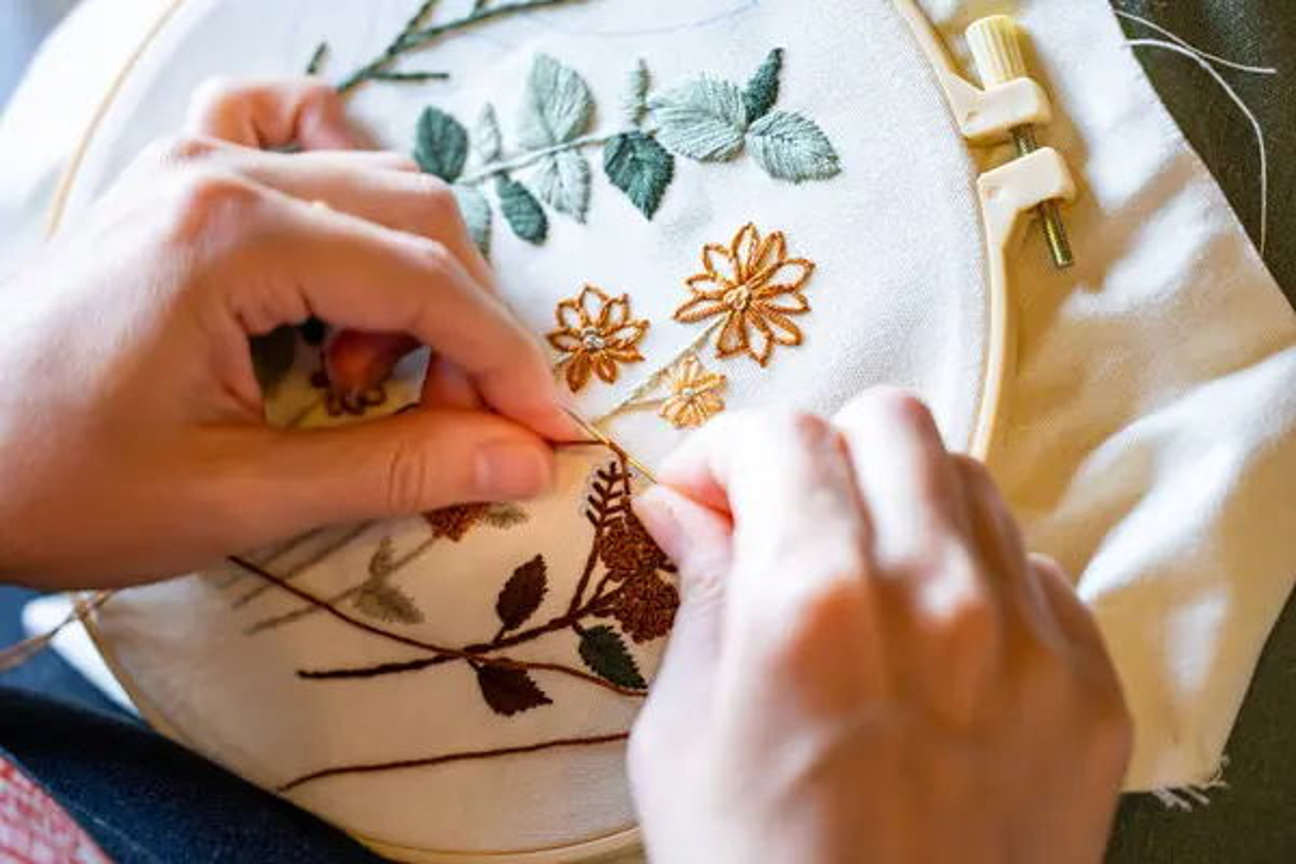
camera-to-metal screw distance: 37.6 centimetres
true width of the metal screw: 0.4 centimetres
